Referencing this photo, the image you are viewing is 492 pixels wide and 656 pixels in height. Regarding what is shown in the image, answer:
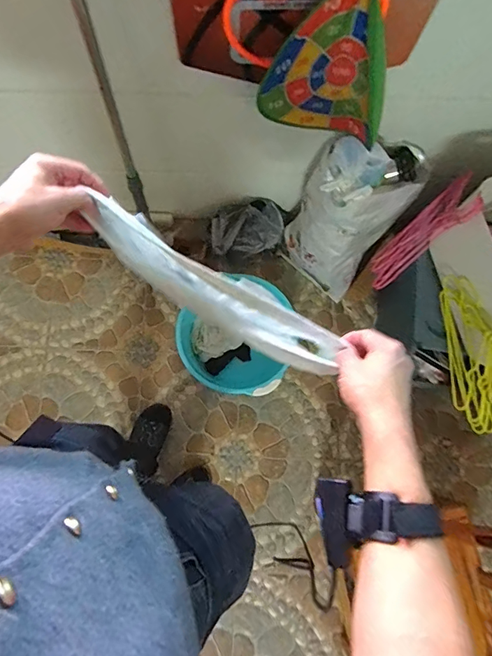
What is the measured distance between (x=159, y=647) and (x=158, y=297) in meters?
1.183

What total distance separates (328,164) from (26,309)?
105.7cm

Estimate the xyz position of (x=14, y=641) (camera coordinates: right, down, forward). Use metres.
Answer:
(-0.103, 0.139, 0.196)

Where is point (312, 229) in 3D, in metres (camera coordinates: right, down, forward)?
(0.166, -0.253, 1.099)

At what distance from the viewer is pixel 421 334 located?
3.469 feet

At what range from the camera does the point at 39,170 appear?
1.249 feet

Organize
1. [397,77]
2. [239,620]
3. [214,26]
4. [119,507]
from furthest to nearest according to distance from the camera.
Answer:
[239,620], [397,77], [214,26], [119,507]

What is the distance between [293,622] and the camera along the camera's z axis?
1.307 meters

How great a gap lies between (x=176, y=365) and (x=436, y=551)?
3.562 feet

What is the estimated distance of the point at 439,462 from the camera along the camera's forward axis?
1.404 metres

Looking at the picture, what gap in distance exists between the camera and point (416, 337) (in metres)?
1.060

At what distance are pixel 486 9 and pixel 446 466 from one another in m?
1.188

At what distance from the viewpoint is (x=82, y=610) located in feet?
0.818

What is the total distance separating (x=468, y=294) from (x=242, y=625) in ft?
3.600

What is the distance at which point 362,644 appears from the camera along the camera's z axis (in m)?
0.322

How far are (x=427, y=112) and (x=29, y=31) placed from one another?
0.823m

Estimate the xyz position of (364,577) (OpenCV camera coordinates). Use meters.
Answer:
(0.087, 0.185, 0.346)

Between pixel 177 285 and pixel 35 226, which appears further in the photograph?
pixel 177 285

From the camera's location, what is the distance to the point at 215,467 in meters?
1.347

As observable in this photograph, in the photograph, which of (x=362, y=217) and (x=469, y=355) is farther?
(x=362, y=217)

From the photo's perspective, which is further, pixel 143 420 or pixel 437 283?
pixel 143 420

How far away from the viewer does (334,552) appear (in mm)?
386

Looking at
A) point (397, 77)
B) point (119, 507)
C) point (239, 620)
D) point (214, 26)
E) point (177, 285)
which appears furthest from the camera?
point (239, 620)
